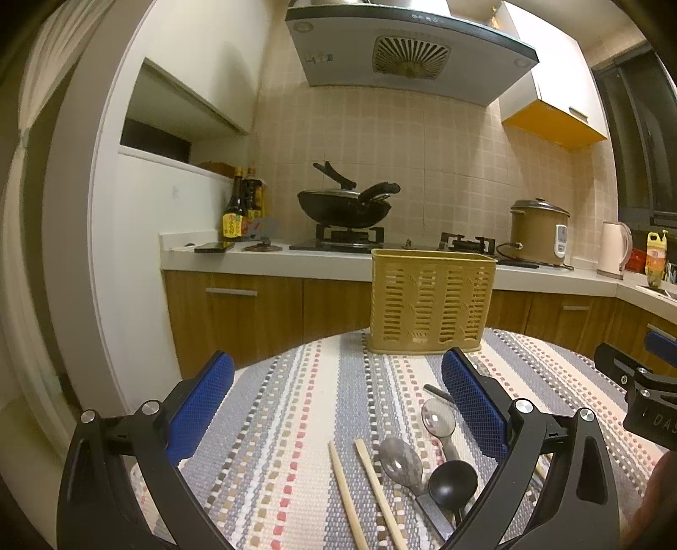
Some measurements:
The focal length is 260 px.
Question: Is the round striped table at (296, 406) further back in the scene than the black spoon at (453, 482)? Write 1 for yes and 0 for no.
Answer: 1

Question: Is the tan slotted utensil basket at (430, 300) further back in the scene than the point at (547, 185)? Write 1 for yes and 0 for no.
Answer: 0

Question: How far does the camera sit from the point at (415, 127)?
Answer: 101.1 cm

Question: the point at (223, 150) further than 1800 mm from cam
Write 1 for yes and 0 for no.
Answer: 0

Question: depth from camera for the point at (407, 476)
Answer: 16.3 cm

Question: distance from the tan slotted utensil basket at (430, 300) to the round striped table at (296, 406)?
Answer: 22.5 cm

